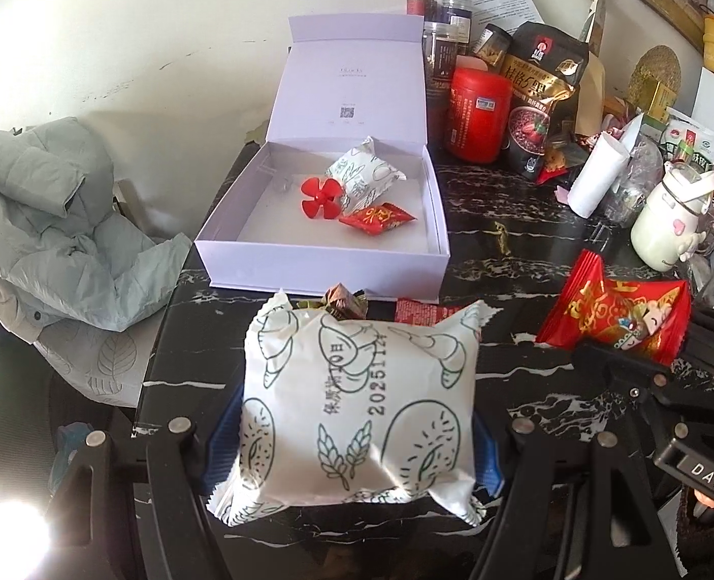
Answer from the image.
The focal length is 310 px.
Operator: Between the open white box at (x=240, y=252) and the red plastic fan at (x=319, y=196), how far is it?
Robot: Estimated: 13.0 cm.
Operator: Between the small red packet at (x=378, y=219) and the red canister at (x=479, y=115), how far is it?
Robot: Estimated: 27.4 cm.
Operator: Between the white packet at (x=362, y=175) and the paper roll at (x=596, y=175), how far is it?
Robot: Estimated: 35.2 cm.
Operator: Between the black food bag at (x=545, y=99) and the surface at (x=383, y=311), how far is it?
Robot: Estimated: 43.6 cm.
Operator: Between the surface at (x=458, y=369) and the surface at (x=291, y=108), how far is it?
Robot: Estimated: 44.2 cm.
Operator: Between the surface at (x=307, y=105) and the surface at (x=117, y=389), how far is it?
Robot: Estimated: 65.1 cm.
